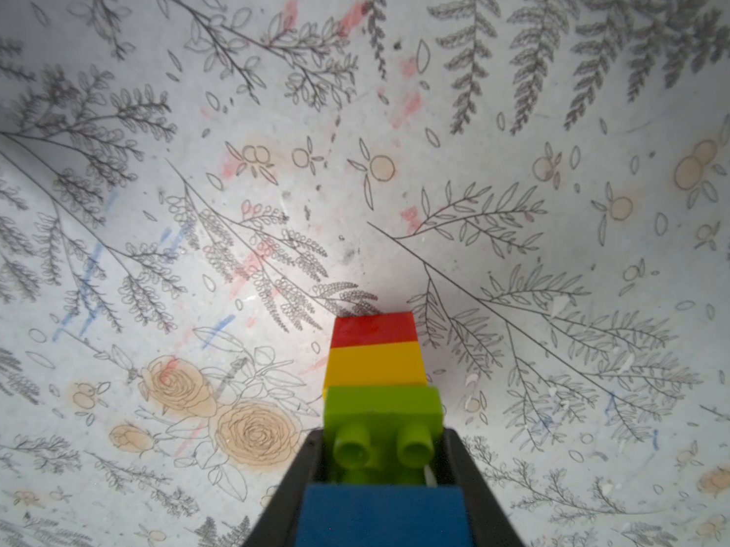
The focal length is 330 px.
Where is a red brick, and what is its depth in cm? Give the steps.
Position in the image: (372, 329)
Opposite edges: (332, 333), (415, 327)
Size in pixels = sqrt((415 - 332)**2 + (333 - 327)**2) = 83 px
Real size ~ 3.1 cm
Depth = focal length * real size / size in pixels = 330 * 3.1 / 83 = 12.3 cm
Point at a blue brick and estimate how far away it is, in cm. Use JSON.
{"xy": [382, 515], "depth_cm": 6.4}
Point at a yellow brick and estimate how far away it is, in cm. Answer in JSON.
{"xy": [374, 367], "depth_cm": 10.5}
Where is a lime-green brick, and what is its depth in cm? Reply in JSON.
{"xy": [382, 405], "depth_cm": 8.8}
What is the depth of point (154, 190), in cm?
11.3
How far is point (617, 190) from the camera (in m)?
0.12
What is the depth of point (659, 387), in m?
0.15
